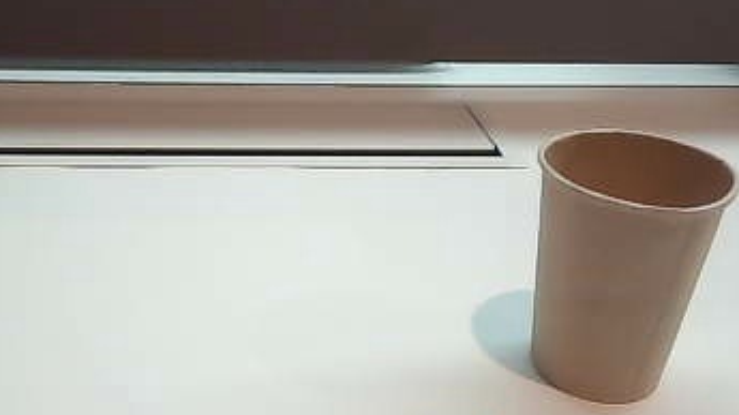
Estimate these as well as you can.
<question>How far is the cup @ (611, 311) from me, looking through this camera? (in cm)</question>
<answer>From where the picture was taken, the cup @ (611, 311) is about 36.8 centimeters away.</answer>
<question>The cup @ (611, 311): how long? (in cm)</question>
<answer>Judging from the image, the cup @ (611, 311) is about 10.9 centimeters long.</answer>
